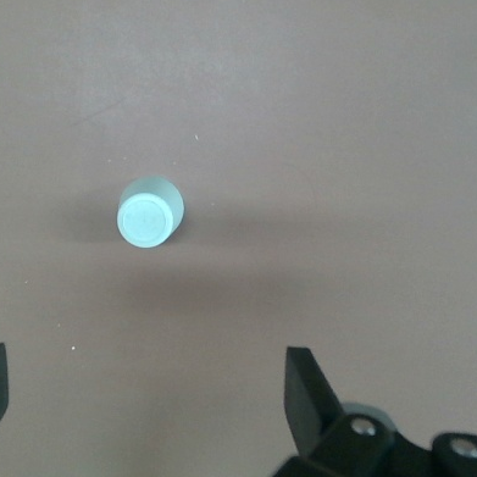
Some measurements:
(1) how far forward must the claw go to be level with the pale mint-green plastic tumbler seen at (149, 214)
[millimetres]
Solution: 316 millimetres
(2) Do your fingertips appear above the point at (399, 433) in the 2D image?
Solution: Yes
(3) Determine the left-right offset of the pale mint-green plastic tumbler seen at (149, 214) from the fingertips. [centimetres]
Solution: Left: 1.9 centimetres
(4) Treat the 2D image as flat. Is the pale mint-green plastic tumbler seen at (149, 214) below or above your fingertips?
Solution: Above
